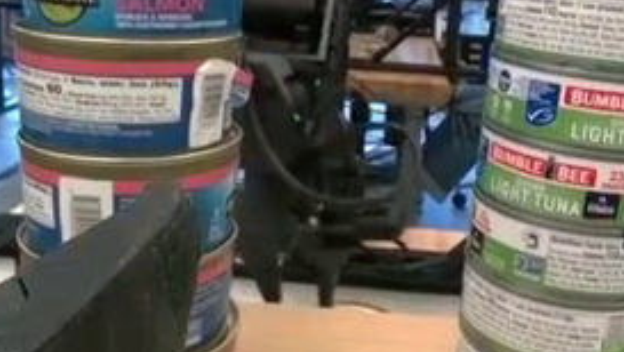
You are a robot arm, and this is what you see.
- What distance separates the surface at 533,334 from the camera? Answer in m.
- 0.310 m
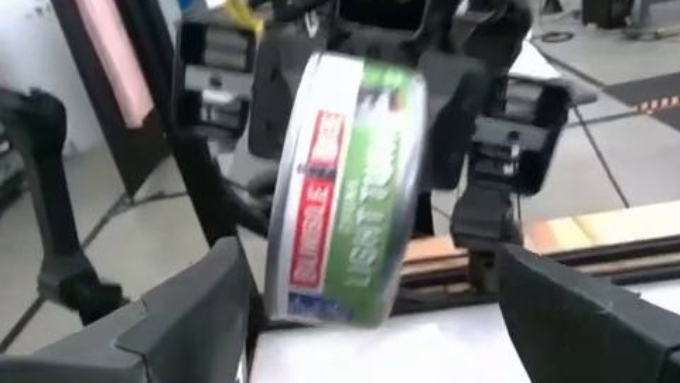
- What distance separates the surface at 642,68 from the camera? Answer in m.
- 3.418 m
